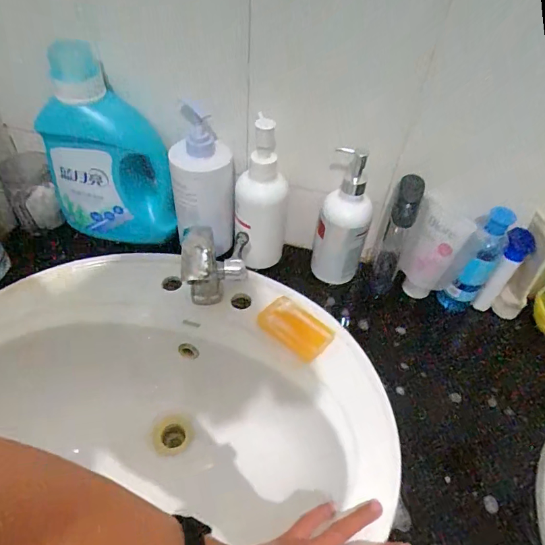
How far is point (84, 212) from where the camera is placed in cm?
64.0

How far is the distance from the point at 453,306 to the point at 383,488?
281mm

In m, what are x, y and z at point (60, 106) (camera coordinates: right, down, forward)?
(-0.267, -0.209, 0.531)

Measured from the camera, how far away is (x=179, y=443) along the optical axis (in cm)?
59.7

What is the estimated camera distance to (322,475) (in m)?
0.501

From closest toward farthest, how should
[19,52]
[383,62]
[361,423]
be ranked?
[383,62] → [361,423] → [19,52]

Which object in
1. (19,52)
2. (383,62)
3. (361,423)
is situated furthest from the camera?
(19,52)

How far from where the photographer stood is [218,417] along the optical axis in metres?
0.593

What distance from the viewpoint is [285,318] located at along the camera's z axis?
546 mm

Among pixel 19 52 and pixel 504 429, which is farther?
pixel 19 52

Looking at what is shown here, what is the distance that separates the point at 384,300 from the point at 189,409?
0.320 meters

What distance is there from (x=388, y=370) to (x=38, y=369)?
46.5 centimetres

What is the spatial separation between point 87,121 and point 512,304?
2.022 feet

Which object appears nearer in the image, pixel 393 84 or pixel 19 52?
pixel 393 84

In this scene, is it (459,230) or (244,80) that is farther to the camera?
(459,230)

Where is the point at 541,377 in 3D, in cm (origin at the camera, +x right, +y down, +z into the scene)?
(34.5, 13.4, 54.0)

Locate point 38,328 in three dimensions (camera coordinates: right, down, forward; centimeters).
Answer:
(-31.3, 7.5, 56.4)

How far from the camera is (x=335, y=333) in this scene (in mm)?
538

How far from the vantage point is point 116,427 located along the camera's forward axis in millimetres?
594

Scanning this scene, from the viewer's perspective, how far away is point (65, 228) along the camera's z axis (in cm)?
67.5

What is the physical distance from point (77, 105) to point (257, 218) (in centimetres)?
27.1

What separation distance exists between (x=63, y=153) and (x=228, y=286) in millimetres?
285

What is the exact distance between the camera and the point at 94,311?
1.908 feet
